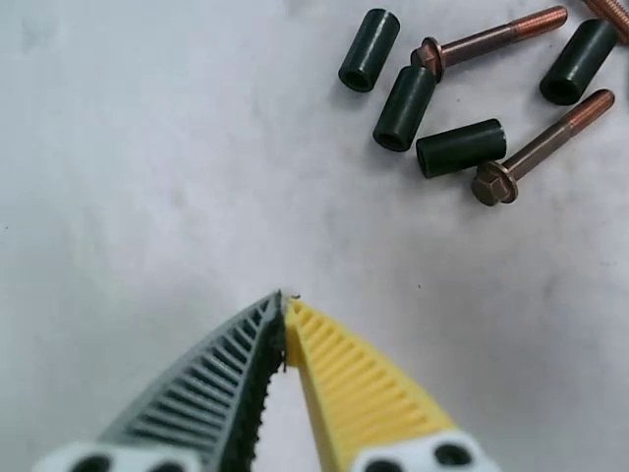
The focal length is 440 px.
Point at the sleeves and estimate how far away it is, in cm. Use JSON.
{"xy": [403, 107], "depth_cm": 17.9}
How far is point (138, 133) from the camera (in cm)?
20.3
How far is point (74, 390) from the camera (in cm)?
18.1
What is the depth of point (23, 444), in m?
0.179
